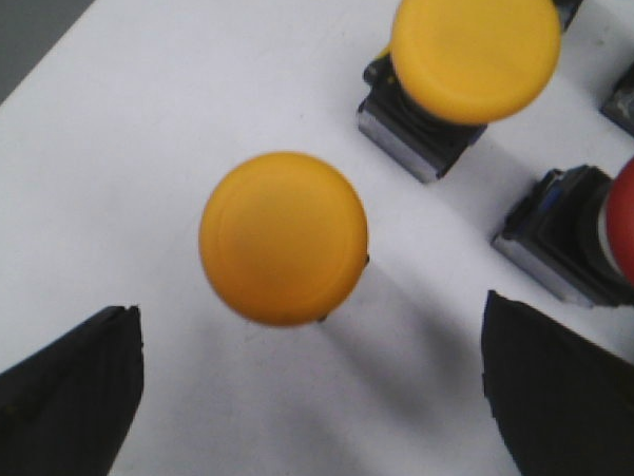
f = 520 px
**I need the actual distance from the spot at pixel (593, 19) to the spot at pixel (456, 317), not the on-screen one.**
0.123 m

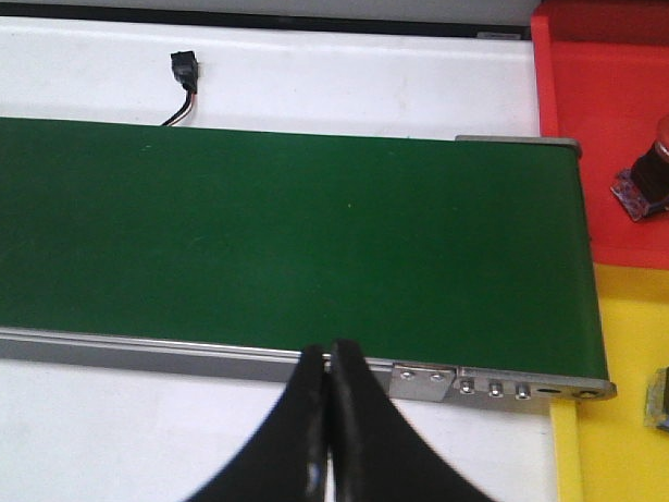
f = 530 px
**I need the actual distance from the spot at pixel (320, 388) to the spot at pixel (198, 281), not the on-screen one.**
0.231 m

